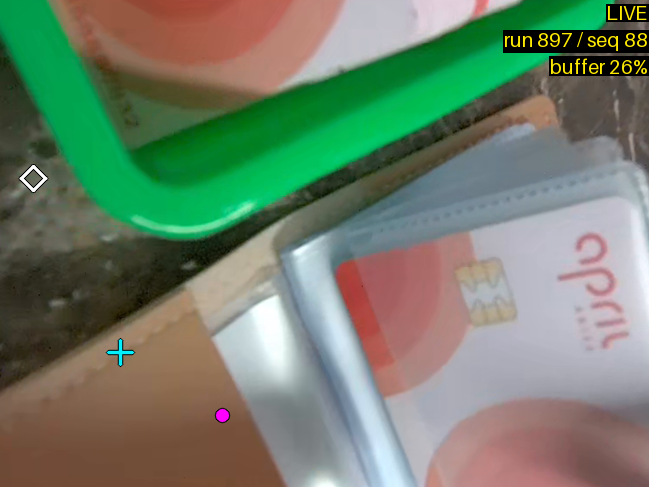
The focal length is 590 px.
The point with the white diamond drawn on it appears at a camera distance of 10.0 cm.
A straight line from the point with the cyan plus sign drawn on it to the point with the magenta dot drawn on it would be 2.0 cm long.
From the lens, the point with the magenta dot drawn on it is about 11.0 cm away.
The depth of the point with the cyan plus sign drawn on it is 10.4 cm.
